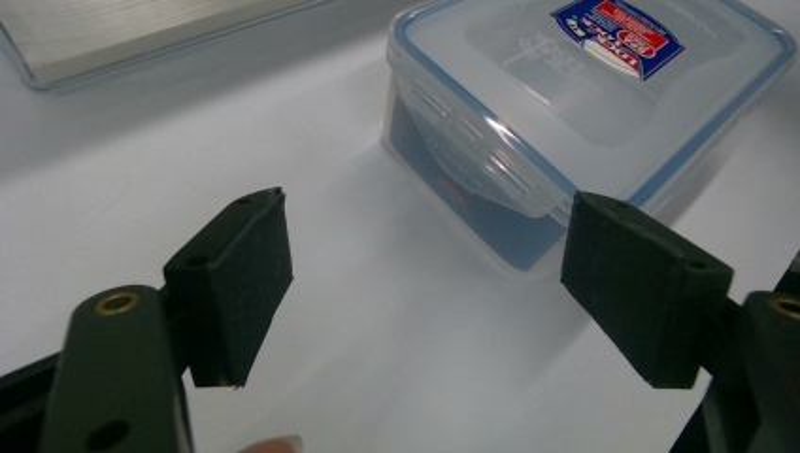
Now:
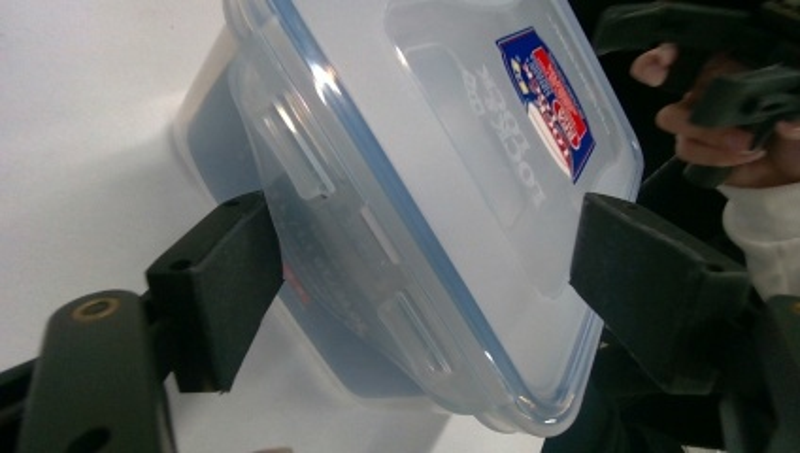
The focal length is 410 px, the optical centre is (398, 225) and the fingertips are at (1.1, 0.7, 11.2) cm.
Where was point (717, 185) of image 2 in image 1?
out of view
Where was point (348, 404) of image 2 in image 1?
[511, 278]
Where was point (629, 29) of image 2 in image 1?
out of view
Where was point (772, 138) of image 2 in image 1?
out of view
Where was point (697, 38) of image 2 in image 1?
out of view
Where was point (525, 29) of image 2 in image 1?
out of view
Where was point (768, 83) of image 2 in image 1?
out of view
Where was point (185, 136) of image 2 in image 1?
[388, 138]
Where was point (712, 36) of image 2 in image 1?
out of view
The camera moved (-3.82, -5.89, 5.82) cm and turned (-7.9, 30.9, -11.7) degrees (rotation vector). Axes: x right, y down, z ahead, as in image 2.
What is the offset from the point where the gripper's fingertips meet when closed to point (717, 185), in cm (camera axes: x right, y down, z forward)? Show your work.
In image 1: out of view, so can't triangulate
Estimated depth ~ 26.9 cm
Right of the camera ~ 21.3 cm
Down from the camera ~ -2.6 cm
From the fingertips = (right, down, depth) - fingertips = (21.3, -2.6, 26.9) - (1.1, 0.7, 11.2) = (20.2, -3.3, 15.7) cm
Between the fingers? no
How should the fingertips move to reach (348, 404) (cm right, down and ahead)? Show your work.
In image 1: (511, 278)
Lens distortion: small
Without the rotation = (511, 278) rotated by (7.9, -30.9, 11.7) degrees = (278, 219)
Parallax in y = 219 - 404 = -185 px
Pixels from centre = 219 - 225 = -6 px
Depth = (focal length * move down - pixels from centre * move ahead) / parallax = (410 * (-5.89) - (-6) * 5.82) / (-185) = (-2414.9 - (-34.92)) / (-185) = -2379.98 / (-185) = 12.9 cm
Right of the camera = (x - centre x) * depth / focal length = (348 - 398) * 12.9 / 410 = -1.6 cm
Down from the camera = (y - centre y) * depth / focal length = (404 - 225) * 12.9 / 410 = 5.6 cm
From the fingertips = (right, down, depth) - fingertips = (-1.6, 5.6, 12.9) - (1.1, 0.7, 11.2) = (-2.7, 4.9, 1.7) cm
Between the fingers? no
